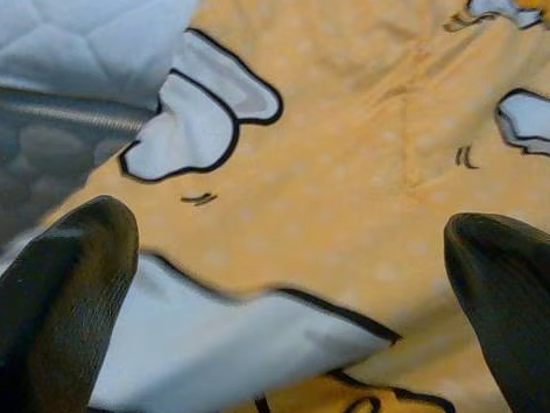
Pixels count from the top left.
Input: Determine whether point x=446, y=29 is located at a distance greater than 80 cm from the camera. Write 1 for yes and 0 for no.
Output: 0
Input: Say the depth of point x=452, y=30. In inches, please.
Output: Around 14.9 in.
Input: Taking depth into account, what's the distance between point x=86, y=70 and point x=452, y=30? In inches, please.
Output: Straight line: 11.9 in.
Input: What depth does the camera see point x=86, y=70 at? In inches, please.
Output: About 15.3 in.
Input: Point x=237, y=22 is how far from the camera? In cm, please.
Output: 38.1 cm or so.
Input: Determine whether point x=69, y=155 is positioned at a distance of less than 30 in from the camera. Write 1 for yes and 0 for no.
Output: 1
